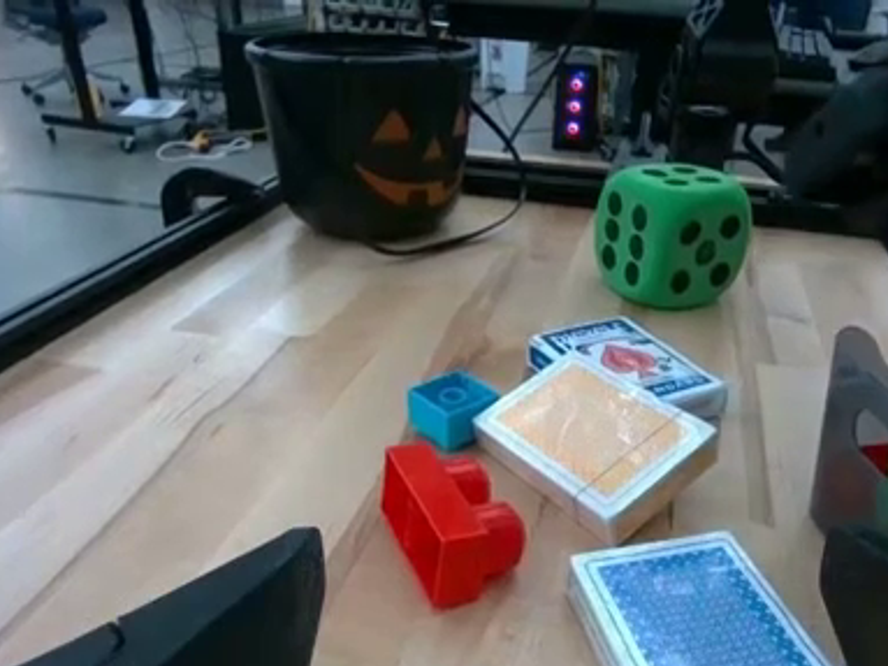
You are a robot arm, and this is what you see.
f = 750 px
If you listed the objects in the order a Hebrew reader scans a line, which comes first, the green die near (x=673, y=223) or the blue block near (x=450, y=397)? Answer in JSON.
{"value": "the green die"}
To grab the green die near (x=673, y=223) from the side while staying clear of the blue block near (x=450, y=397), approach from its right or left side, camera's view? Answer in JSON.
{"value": "right"}
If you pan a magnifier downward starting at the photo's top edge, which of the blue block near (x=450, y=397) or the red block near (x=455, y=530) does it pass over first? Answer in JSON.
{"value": "the blue block"}
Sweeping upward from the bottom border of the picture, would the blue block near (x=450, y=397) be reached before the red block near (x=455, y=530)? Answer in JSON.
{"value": "no"}
